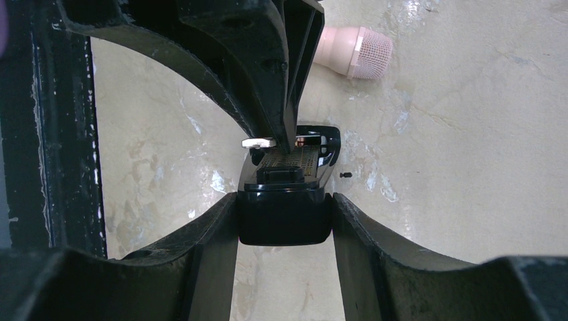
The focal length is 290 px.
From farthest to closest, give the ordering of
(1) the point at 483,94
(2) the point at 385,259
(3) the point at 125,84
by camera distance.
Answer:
(3) the point at 125,84 → (1) the point at 483,94 → (2) the point at 385,259

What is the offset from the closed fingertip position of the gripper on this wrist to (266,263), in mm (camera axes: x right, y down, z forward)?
(-24, 86, 179)

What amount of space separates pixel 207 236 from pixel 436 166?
286mm

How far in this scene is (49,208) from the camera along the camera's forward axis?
1.109ft

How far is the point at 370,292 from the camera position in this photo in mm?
76

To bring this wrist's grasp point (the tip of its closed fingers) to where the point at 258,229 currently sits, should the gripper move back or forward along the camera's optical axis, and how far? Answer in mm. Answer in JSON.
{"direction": "back", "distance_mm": 22}

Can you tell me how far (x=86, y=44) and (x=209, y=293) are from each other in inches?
14.50

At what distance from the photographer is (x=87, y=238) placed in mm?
340

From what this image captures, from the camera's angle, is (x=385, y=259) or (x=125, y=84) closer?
(x=385, y=259)

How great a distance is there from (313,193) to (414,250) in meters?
0.052

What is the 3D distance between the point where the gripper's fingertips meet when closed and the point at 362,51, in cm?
18.6

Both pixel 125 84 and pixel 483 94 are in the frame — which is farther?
pixel 125 84

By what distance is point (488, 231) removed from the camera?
1.008 ft

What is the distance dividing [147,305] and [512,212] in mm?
364

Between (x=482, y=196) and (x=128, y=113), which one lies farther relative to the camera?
(x=128, y=113)

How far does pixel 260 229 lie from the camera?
12.6 centimetres

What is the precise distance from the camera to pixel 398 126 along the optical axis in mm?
310

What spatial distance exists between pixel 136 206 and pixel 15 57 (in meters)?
0.220

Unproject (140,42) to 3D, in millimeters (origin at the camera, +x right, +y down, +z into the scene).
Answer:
(-47, -39, 91)

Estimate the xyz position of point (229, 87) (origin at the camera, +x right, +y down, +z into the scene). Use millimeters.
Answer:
(-26, -34, 126)

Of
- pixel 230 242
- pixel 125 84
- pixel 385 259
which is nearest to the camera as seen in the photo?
pixel 385 259

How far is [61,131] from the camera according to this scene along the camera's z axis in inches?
13.16

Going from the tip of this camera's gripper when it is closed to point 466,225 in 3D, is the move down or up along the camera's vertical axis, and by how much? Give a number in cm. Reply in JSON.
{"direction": "down", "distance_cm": 3.9}

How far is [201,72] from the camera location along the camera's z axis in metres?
0.115

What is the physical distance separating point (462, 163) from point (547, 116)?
0.319ft

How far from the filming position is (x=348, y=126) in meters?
0.314

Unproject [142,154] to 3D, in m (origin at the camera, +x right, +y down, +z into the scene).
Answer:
(-0.169, -0.011, 0.333)
